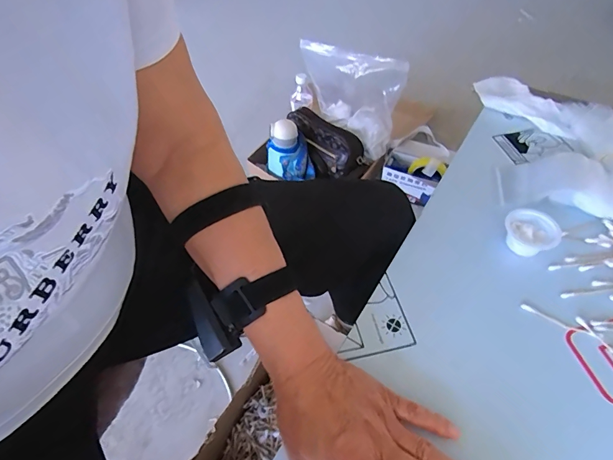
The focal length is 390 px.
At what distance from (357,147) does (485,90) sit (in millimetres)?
470

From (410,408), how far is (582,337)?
18.7 centimetres

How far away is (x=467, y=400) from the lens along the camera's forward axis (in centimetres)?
33.8

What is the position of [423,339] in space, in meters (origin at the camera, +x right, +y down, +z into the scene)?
(0.111, 0.105, 0.371)

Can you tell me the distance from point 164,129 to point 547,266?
394 millimetres

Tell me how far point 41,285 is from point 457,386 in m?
0.325

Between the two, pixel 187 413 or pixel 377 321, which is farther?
pixel 187 413

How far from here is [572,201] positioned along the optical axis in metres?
0.446

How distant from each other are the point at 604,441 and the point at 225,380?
649 mm

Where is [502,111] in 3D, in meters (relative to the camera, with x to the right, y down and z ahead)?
(0.289, -0.175, 0.576)

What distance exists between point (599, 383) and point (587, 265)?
0.417 ft

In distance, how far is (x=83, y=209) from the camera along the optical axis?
20.4cm

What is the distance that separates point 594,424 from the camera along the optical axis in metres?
0.317

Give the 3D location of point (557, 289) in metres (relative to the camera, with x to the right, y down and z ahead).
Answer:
(0.256, 0.060, 0.396)

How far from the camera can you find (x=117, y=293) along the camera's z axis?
318mm

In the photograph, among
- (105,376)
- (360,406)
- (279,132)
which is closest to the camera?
(360,406)

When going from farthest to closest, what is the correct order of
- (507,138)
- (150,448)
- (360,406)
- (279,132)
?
(279,132) → (150,448) → (507,138) → (360,406)

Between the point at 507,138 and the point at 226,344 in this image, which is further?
the point at 507,138

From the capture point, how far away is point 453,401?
339 mm

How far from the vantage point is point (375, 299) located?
0.402 meters

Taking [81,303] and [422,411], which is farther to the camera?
[422,411]

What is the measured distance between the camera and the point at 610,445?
30.7 centimetres

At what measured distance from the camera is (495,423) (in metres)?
0.325
